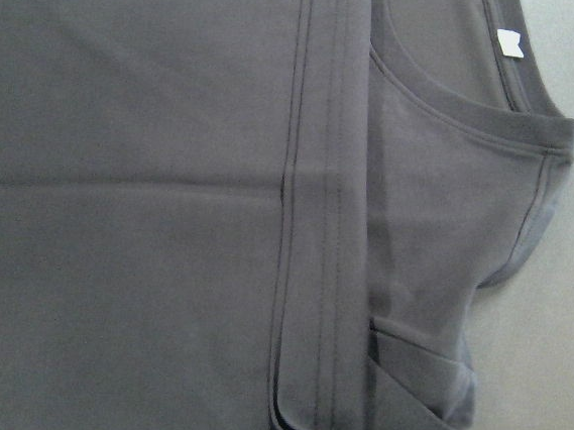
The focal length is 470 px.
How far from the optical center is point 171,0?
25.6cm

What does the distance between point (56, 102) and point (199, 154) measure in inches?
2.91

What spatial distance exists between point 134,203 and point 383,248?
113 millimetres

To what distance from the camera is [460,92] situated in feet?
0.816

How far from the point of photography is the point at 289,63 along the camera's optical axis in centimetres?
24.6

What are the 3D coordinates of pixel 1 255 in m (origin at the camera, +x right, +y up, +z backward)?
(-0.118, -0.017, -0.193)

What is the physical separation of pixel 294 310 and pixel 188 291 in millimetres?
45

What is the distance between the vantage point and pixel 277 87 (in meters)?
0.239

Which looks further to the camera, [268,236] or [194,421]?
[268,236]

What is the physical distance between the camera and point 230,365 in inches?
7.22

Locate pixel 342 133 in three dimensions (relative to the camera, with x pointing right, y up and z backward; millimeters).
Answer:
(27, 39, -225)

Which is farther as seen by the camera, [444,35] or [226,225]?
[444,35]

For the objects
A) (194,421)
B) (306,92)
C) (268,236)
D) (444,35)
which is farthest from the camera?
(444,35)

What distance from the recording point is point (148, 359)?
0.182 m

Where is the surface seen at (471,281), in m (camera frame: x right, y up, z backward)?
(0.080, -0.029, -0.201)

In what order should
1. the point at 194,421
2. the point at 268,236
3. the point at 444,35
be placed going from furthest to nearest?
the point at 444,35, the point at 268,236, the point at 194,421

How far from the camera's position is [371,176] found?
0.223 m

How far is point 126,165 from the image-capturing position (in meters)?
0.214

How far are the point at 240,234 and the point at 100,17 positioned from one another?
0.473 feet

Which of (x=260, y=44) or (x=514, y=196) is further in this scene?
(x=260, y=44)

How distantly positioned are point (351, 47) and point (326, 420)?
0.184 metres

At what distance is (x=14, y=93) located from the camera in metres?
0.224

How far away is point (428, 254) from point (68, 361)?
15.5cm
